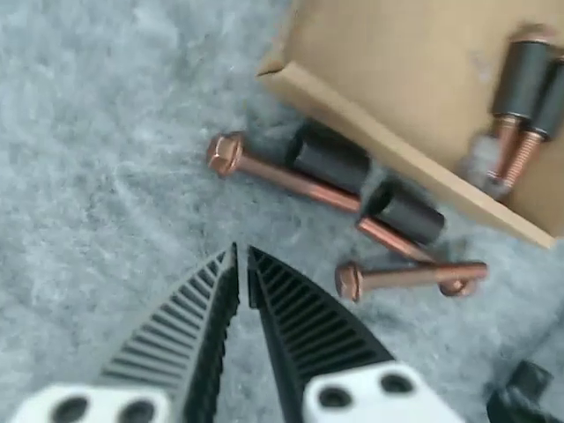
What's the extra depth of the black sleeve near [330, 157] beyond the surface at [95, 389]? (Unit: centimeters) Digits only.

10.1

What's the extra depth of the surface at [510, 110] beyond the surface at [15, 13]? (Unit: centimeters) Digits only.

4.1

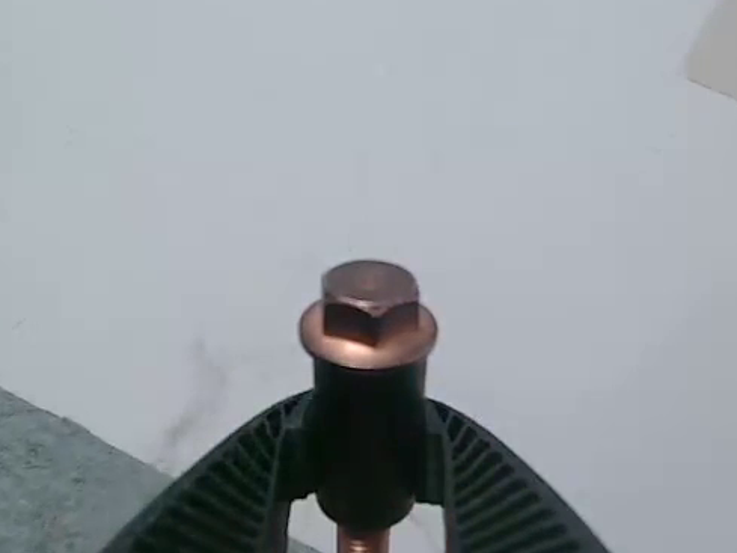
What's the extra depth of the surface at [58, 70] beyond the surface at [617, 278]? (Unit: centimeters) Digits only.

9.0

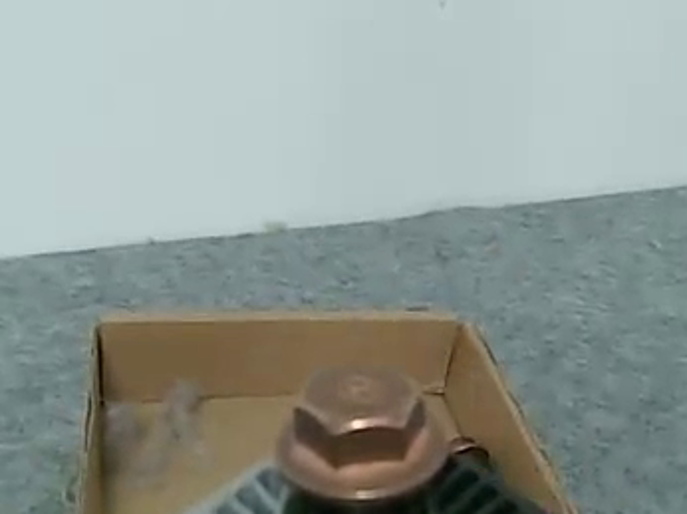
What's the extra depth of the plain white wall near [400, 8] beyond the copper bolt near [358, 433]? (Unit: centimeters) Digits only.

41.7

